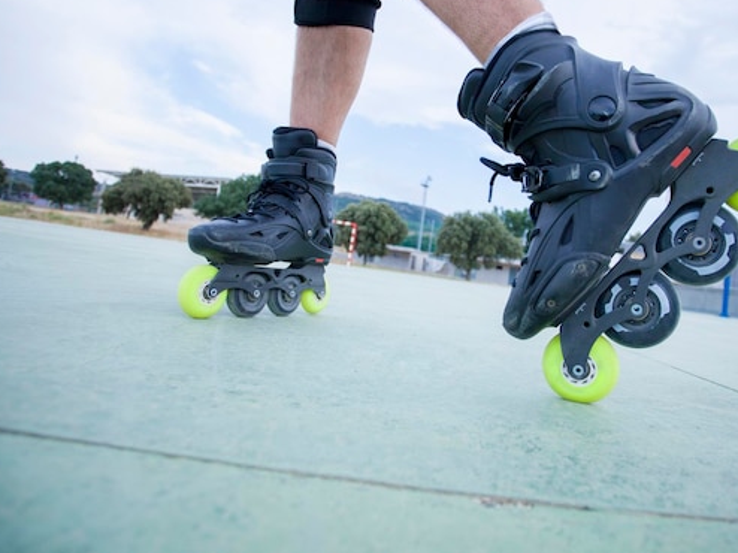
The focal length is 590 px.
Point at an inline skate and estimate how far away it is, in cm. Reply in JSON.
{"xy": [605, 192], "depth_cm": 50.2}
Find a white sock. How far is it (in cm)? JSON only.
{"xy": [523, 29], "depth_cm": 52.3}
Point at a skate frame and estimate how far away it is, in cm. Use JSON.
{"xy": [646, 256], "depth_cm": 50.6}
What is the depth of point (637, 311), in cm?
49.4
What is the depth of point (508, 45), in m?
0.522
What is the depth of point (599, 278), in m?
0.501
